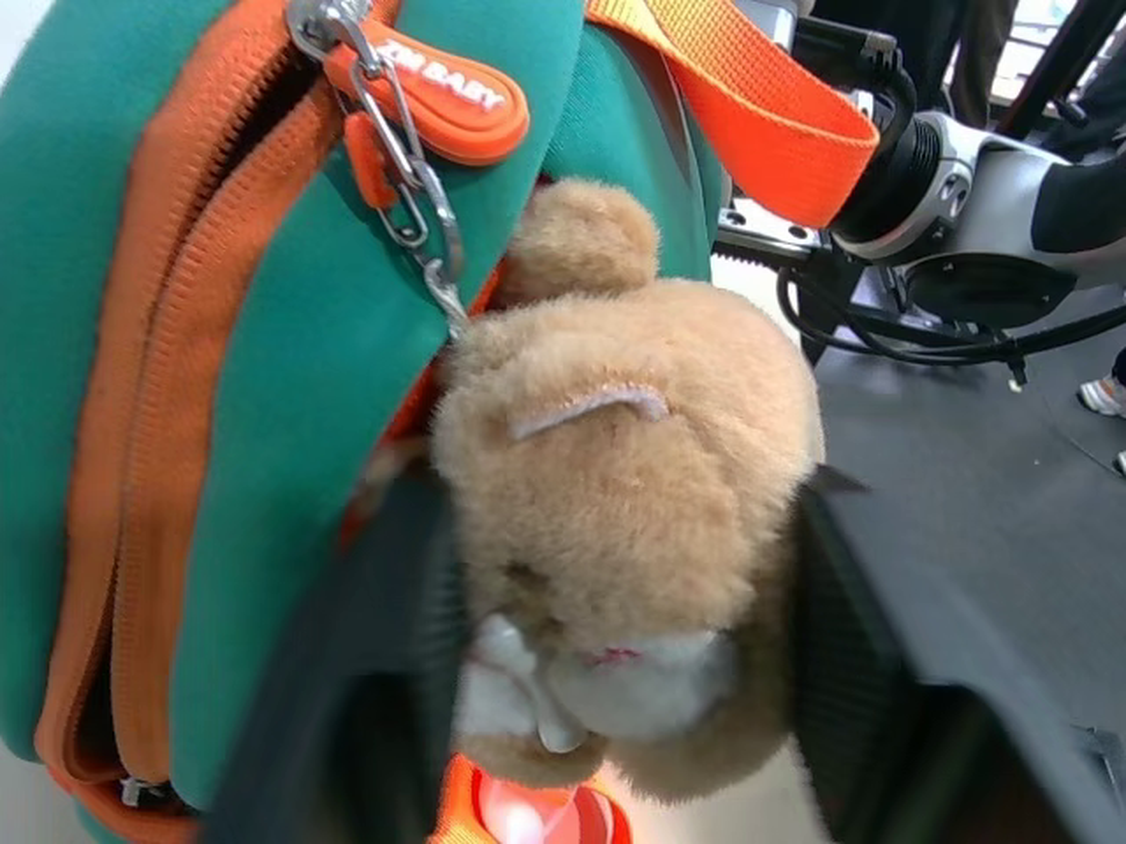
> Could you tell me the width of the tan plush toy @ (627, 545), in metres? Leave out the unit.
0.042
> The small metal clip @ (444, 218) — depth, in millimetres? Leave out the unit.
80
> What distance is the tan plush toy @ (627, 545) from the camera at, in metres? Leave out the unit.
0.074
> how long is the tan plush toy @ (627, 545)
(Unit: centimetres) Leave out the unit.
7.6
